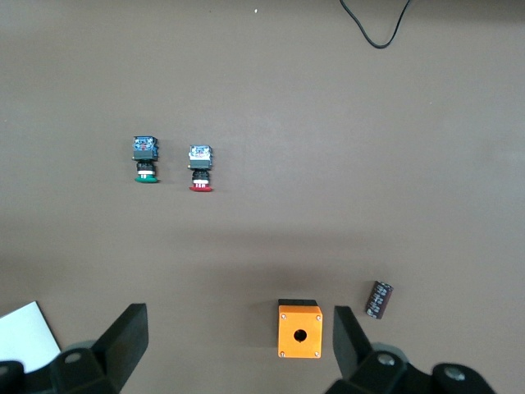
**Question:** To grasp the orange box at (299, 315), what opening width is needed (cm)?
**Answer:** About 7.4 centimeters.

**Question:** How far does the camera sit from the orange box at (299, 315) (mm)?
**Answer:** Maybe 539 millimeters.

